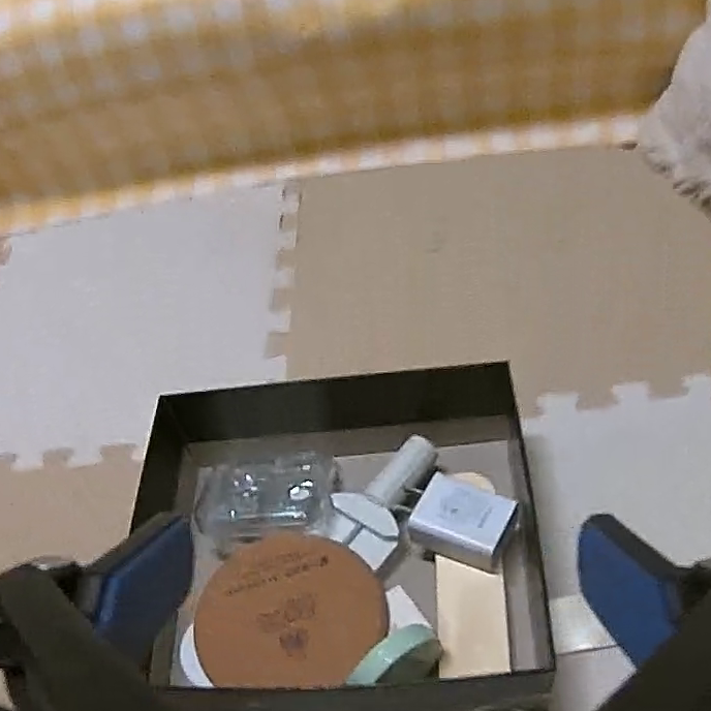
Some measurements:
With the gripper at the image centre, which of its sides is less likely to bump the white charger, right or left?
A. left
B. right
A

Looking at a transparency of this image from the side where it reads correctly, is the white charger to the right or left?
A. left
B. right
B

